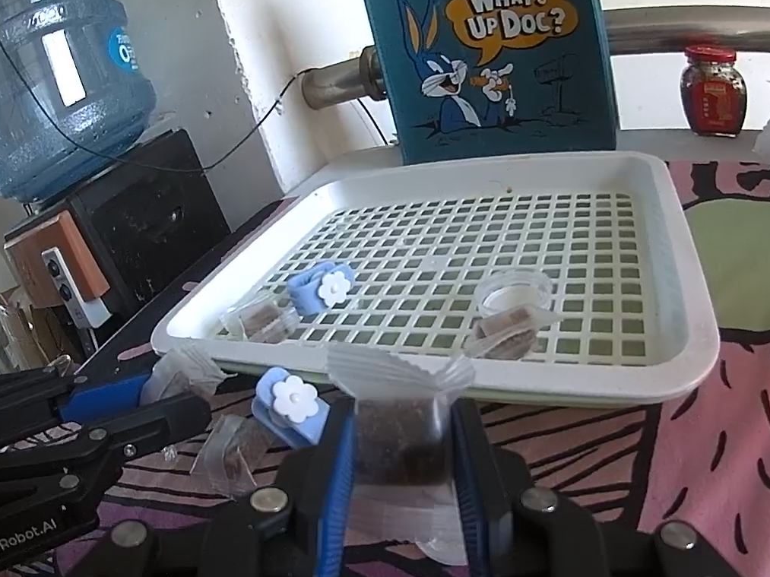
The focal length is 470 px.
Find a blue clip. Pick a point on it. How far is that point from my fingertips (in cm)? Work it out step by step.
Where the fingertips would meet: at (408, 418), depth ≈ 12.9 cm
Blue clip: at (310, 293), depth ≈ 27.7 cm
Ahead = object depth - fingertip depth = 27.7 - 12.9 = 14.8 cm
Right of the fingertips ≈ -5.8 cm
Down from the fingertips ≈ -3.4 cm
Total distance = √(ahead² + right² + down²) = √(14.8² + (-5.8)² + (-3.4)²) = 16.3 cm
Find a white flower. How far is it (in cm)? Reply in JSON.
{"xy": [297, 406], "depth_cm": 19.3}
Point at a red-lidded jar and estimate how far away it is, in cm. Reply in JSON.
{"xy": [711, 83], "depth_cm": 38.2}
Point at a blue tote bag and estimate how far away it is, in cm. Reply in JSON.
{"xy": [483, 4], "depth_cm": 42.2}
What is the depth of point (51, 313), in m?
0.50
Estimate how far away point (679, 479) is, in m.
0.14
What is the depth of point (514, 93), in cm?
45.9
